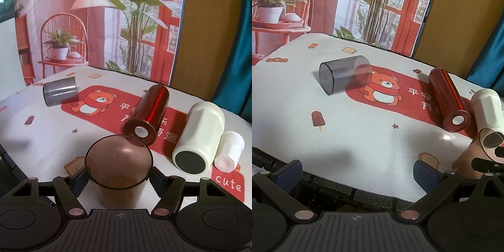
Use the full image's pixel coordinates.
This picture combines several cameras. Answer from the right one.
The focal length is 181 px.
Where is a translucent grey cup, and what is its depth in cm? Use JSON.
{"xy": [343, 75], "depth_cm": 33.7}
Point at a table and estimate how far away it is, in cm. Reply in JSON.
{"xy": [276, 100], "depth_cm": 32.1}
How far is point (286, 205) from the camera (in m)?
0.064
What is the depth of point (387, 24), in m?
0.717
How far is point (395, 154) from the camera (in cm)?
28.8
